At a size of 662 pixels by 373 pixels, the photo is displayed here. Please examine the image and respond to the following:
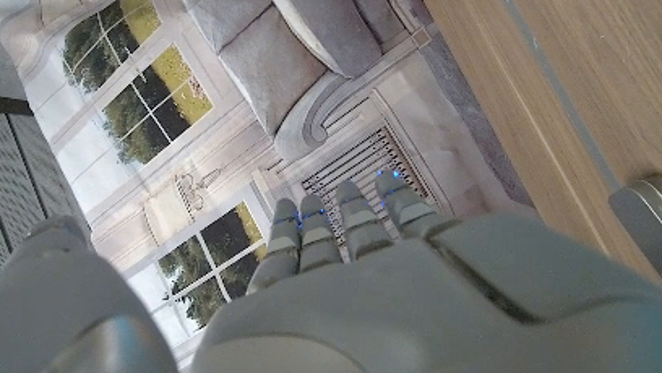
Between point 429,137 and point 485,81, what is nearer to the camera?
point 485,81

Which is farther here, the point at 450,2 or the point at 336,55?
the point at 336,55

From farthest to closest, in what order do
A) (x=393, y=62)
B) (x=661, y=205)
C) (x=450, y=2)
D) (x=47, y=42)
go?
(x=47, y=42)
(x=393, y=62)
(x=450, y=2)
(x=661, y=205)

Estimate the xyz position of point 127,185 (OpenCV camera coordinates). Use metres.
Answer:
(-0.473, -0.001, 0.765)

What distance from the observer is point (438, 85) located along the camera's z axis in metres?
0.67

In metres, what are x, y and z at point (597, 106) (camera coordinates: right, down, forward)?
(0.230, -0.067, 0.371)

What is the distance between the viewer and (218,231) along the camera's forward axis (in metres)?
0.74

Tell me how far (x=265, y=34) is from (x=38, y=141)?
1528 millimetres

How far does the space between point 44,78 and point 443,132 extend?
912 mm

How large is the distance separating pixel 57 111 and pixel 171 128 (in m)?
0.31

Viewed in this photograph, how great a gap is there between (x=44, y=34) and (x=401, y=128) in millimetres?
849

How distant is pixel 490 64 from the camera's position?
0.55 meters

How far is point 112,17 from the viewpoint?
71.8 centimetres

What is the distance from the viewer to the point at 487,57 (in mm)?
542

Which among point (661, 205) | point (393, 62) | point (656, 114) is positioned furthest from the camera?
point (393, 62)

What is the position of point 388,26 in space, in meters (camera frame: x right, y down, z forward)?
(0.097, -0.266, 0.674)

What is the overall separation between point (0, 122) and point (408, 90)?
5.731 ft

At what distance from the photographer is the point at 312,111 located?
2.313 feet

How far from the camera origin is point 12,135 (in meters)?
1.39

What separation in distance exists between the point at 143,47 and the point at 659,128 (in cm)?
77.9

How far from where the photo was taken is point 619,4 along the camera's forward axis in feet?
0.93

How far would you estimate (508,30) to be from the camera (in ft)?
1.46

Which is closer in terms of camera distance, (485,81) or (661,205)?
(661,205)
